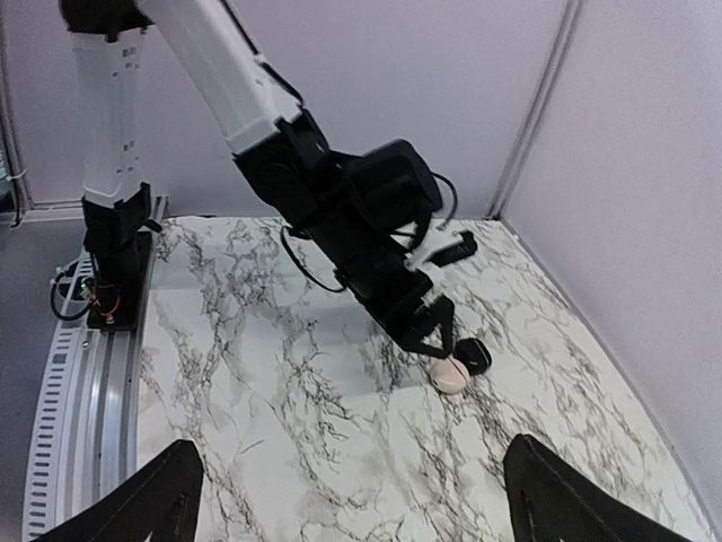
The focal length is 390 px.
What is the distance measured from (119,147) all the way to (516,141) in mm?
776

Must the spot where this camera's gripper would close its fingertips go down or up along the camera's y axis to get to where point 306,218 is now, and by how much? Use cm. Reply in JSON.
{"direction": "up", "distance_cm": 9.5}

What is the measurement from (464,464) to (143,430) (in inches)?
13.63

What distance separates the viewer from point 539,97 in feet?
2.35

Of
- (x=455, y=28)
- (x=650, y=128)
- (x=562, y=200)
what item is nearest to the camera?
(x=650, y=128)

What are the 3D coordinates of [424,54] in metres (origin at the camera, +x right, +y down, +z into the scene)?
(0.130, -0.380, 0.615)

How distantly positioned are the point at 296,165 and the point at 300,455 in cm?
27.9

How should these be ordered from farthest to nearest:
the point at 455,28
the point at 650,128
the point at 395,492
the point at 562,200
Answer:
1. the point at 562,200
2. the point at 455,28
3. the point at 650,128
4. the point at 395,492

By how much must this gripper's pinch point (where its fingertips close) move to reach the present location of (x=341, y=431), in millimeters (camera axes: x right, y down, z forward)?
(-12, 123, 300)

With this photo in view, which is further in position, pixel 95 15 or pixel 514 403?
pixel 514 403

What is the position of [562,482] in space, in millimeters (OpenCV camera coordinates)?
(45, 46, 66)

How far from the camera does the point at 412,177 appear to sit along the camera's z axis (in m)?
0.31

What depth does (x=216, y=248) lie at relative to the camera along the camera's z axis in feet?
1.91

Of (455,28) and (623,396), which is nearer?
(623,396)

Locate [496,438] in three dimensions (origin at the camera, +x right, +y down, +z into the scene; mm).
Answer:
(174, 204, 415)

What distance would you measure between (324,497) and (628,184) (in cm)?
66.3

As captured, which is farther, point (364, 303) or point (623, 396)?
point (623, 396)

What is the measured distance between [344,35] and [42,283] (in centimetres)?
60.9

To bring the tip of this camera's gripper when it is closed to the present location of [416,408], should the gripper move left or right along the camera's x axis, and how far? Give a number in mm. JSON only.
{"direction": "right", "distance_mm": 76}

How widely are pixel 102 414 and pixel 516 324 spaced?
1.924ft

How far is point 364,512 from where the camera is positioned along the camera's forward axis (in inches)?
12.88

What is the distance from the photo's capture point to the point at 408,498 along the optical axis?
1.132 ft

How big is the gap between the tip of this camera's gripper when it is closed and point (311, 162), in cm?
26.9

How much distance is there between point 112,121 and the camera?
1.062ft

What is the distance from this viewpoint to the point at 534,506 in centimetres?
7.8

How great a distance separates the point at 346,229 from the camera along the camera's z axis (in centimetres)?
34.6

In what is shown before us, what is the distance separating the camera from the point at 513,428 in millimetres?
431
